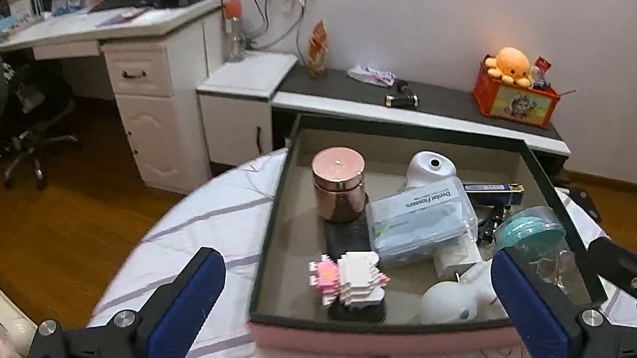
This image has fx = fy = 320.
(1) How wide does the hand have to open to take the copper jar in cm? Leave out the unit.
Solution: 4.3
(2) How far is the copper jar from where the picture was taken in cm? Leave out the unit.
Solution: 27.3
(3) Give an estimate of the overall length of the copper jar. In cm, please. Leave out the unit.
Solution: 6.7
